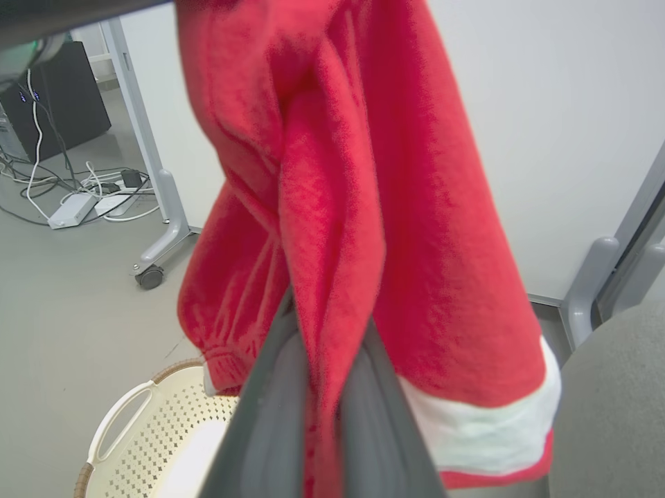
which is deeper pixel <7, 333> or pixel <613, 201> pixel <7, 333>
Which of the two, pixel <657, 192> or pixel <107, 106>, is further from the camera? pixel <107, 106>
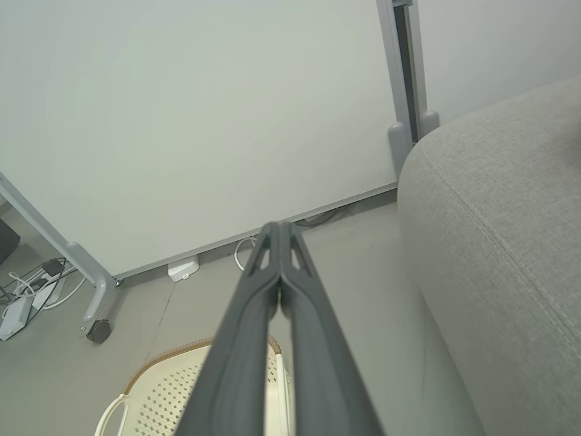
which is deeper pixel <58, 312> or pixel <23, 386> pixel <58, 312>
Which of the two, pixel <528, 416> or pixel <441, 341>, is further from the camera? pixel <441, 341>
